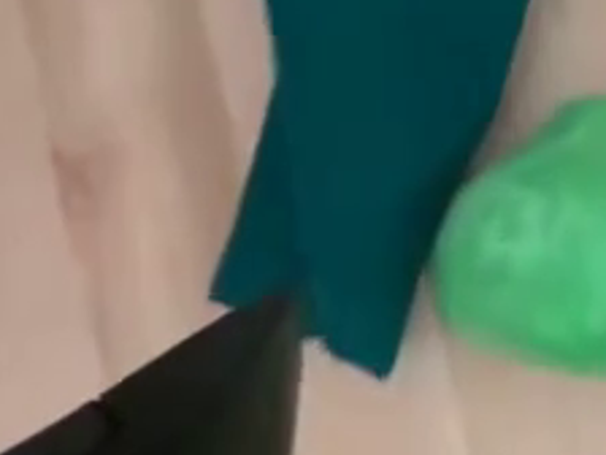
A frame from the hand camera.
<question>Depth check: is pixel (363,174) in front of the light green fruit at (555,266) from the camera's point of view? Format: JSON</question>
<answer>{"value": false}</answer>
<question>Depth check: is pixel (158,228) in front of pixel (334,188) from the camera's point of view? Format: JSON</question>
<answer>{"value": false}</answer>
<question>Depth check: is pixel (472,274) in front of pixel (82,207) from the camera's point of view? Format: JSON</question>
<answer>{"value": true}</answer>
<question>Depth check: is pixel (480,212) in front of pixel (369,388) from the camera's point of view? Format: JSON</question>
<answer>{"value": true}</answer>
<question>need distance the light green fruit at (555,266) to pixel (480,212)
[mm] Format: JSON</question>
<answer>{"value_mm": 19}</answer>
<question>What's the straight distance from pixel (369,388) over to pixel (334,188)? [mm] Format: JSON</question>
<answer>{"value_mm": 58}</answer>
